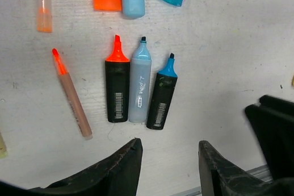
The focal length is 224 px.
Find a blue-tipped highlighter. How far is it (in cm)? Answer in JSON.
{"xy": [161, 95], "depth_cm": 27.9}
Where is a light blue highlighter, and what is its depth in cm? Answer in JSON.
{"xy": [139, 83], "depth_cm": 26.3}
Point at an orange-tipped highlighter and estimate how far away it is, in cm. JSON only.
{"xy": [117, 86], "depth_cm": 25.3}
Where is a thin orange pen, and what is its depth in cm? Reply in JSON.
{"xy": [72, 98], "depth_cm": 24.3}
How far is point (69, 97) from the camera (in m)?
0.242
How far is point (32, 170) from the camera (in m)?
0.261
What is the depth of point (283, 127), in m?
0.200
